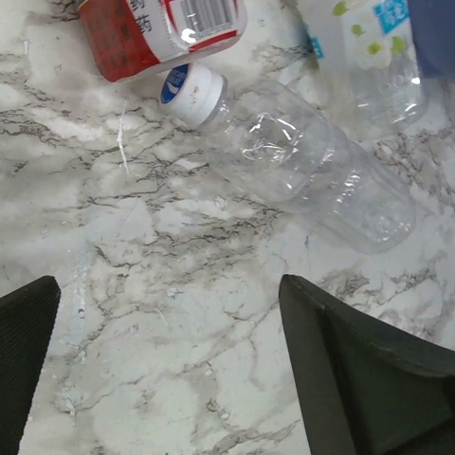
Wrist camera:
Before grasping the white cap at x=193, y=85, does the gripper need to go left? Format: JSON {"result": false}
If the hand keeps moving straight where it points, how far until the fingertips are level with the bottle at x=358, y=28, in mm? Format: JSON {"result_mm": 180}
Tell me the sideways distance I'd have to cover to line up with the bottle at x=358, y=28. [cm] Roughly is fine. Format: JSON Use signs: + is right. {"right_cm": 12}
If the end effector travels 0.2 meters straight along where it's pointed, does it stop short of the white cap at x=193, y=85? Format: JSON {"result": false}
